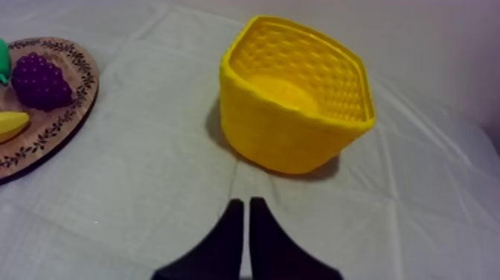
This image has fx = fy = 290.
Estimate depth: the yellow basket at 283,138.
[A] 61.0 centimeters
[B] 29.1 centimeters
[B] 29.1 centimeters
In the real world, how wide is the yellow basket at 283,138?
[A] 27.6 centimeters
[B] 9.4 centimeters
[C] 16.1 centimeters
[C] 16.1 centimeters
